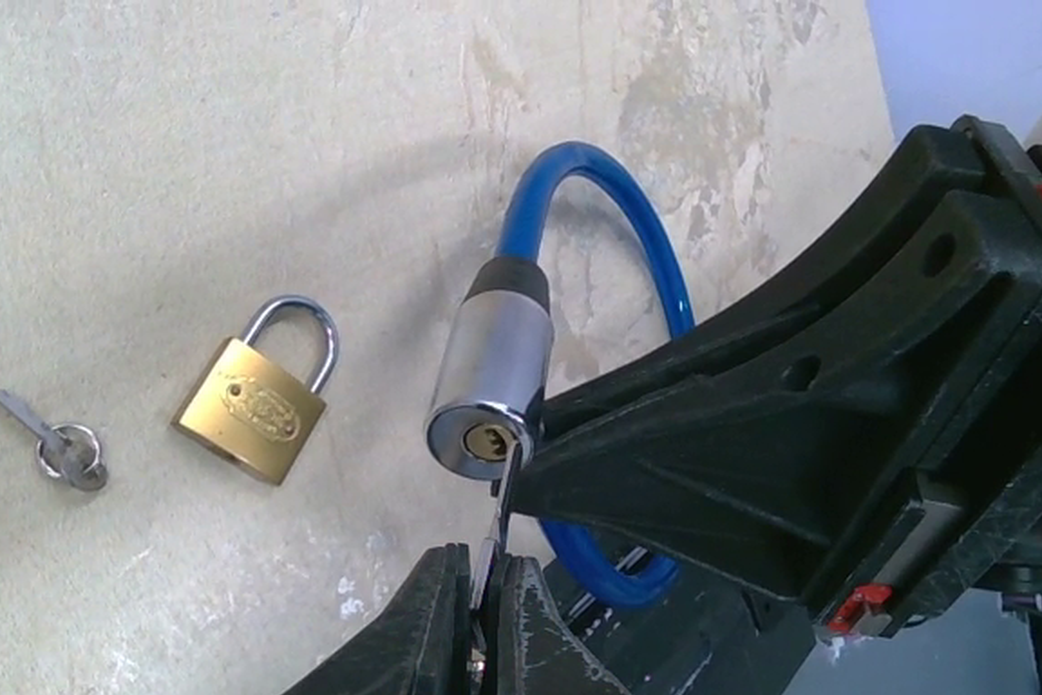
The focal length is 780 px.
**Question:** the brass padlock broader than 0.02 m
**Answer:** yep

